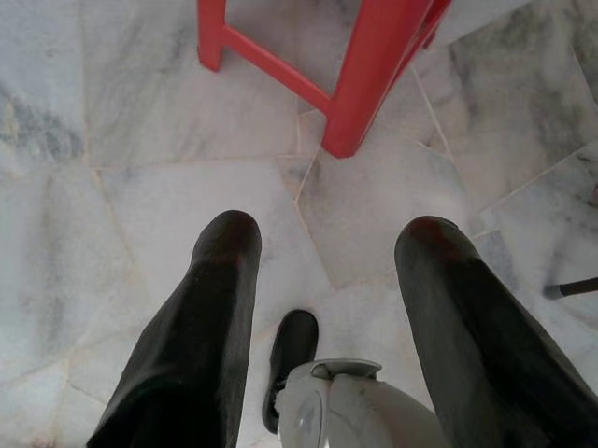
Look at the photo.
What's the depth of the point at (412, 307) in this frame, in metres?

0.094

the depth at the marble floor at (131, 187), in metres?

0.639

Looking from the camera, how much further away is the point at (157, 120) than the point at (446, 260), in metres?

0.578

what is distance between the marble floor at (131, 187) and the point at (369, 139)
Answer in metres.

0.427

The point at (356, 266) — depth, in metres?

0.665

